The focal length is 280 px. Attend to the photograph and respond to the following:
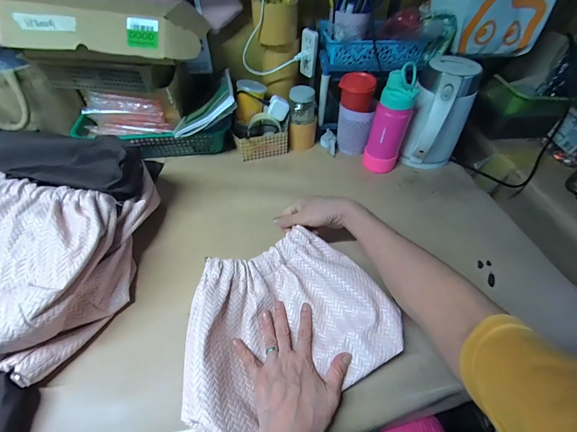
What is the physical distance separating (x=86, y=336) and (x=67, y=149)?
33.3cm

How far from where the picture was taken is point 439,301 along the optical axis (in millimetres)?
310

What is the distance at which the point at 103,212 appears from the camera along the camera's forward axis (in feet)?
1.394

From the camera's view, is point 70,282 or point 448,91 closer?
point 70,282

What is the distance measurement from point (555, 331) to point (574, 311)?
0.059 meters

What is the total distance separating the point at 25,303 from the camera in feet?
1.044

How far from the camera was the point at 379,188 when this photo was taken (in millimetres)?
630

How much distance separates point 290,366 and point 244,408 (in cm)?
7.1

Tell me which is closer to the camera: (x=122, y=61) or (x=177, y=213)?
(x=122, y=61)

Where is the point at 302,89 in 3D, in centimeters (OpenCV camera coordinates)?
(3.2, -29.9, 65.1)

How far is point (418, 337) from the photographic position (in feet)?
1.287

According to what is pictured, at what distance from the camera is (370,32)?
0.666m

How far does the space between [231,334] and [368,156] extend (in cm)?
49.5

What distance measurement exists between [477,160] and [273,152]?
642mm

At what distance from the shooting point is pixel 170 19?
0.484 m

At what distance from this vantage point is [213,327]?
14.51 inches

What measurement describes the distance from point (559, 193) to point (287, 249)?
712 millimetres

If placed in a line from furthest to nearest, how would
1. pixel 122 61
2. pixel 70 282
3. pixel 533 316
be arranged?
pixel 533 316
pixel 122 61
pixel 70 282

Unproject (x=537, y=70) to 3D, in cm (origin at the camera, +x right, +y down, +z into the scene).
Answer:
(67.7, -39.8, 75.1)

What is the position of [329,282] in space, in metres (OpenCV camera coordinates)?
(0.061, 0.100, 0.416)

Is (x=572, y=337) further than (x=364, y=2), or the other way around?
(x=364, y=2)

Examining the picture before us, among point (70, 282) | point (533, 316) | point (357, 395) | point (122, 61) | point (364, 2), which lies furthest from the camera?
point (364, 2)

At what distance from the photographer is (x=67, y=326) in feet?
1.203
